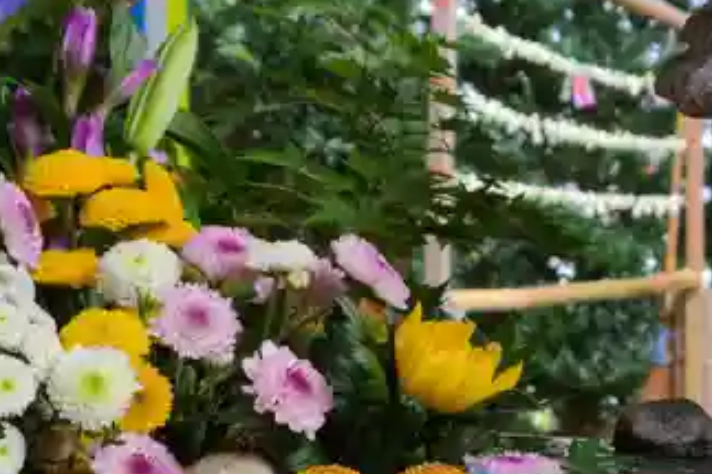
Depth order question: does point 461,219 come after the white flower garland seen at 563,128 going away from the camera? no
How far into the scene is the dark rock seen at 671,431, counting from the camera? ~2.29 m
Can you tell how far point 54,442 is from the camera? ~1.80 m
